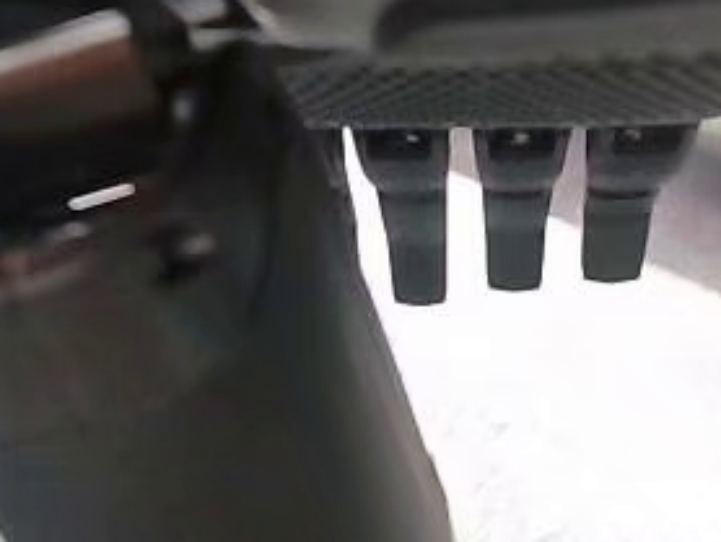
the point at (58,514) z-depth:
6.6 centimeters
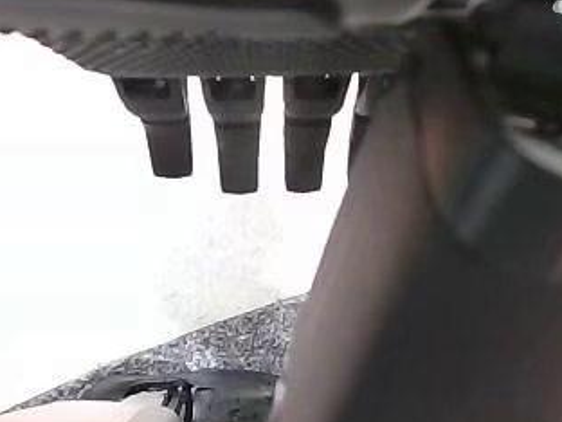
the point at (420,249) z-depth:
4.9 centimeters
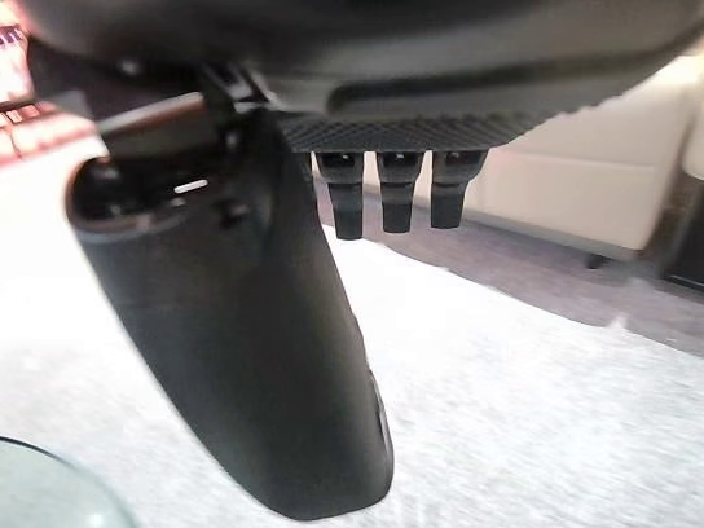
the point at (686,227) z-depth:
60.4 centimeters
